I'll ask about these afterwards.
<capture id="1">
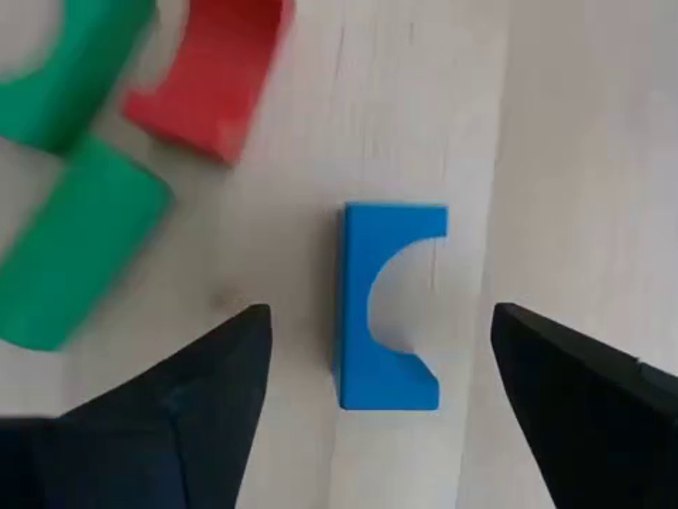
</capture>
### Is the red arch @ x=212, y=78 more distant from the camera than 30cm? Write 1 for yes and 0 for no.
0

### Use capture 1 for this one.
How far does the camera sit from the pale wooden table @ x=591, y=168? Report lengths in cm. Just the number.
16.3

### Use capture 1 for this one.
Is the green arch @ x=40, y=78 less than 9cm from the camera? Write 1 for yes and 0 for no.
0

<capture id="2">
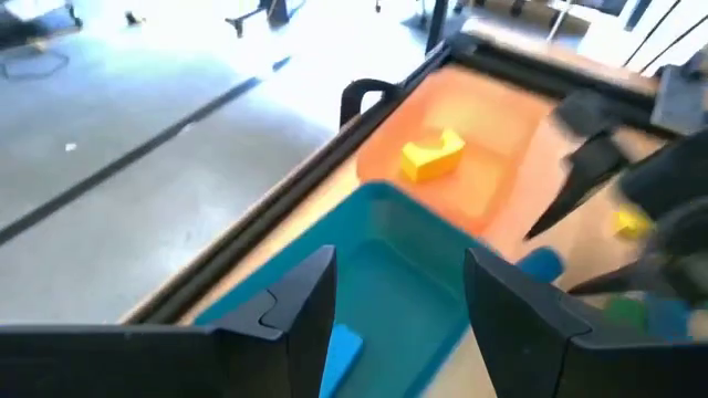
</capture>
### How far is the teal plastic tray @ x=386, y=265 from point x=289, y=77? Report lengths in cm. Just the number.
195.6

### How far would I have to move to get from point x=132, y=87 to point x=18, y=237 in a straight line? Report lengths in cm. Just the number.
97.5

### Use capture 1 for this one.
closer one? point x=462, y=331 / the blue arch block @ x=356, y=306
blue arch block @ x=356, y=306

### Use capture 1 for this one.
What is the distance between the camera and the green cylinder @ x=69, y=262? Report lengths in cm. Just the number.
12.6

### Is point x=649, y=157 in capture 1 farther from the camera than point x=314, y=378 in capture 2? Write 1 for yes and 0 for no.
1

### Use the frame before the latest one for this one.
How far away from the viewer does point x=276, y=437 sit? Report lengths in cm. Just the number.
15.9

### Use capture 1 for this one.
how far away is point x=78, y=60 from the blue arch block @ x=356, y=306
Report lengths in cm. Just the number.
10.3

